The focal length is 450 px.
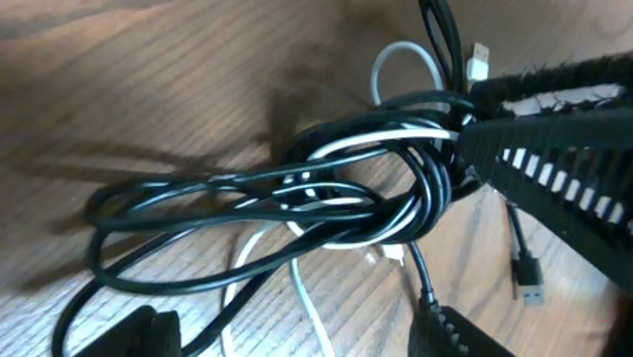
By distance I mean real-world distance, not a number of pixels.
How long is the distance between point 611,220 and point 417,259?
0.114 meters

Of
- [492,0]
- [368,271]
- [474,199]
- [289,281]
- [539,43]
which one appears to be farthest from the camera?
[539,43]

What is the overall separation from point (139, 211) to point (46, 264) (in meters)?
0.035

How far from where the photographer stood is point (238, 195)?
0.627ft

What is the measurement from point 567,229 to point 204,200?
13.3cm

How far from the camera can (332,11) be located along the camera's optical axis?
232 millimetres

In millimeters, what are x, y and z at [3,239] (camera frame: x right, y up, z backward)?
(-103, -20, -143)

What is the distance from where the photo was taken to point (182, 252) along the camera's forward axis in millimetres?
177

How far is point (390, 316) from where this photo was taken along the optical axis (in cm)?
23.8

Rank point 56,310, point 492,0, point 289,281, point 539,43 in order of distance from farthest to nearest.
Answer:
point 539,43, point 492,0, point 289,281, point 56,310

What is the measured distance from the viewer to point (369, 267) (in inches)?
9.14

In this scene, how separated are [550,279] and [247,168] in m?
0.248

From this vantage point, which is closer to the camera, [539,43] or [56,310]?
[56,310]

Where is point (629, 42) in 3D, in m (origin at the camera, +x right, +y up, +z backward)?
(0.305, 0.133, -0.448)

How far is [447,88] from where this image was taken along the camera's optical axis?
0.897ft

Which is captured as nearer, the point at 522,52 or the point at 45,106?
the point at 45,106

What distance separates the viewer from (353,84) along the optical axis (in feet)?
0.775

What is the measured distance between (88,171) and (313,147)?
8.7cm

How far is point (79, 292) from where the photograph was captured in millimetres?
154

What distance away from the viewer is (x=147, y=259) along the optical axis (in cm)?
16.9

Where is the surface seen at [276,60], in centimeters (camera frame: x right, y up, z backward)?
(-1.9, 5.5, -21.0)

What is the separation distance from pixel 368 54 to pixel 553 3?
0.714ft

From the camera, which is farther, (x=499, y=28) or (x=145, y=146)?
(x=499, y=28)
